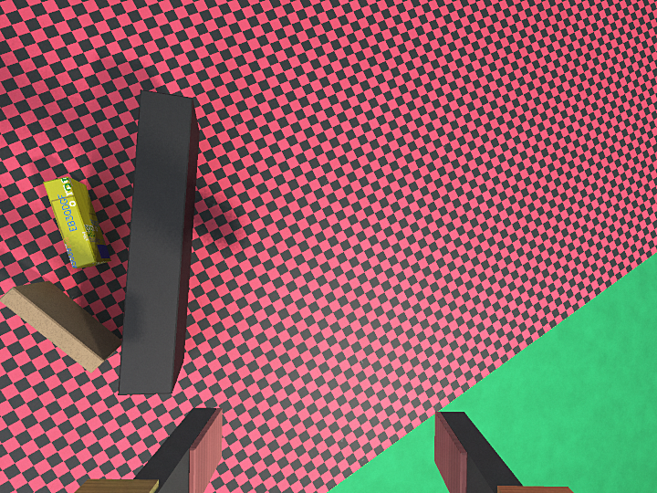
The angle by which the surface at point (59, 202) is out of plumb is 90°.
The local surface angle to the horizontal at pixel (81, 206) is 89°.
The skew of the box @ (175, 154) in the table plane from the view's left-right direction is 87°.
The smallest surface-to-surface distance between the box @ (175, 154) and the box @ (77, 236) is 0.026 metres.
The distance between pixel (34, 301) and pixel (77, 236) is 0.045 metres.
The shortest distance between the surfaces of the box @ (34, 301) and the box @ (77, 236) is 0.025 metres.
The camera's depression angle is 75°.
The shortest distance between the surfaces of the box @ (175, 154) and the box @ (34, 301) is 0.013 metres.
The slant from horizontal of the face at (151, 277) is 0°.
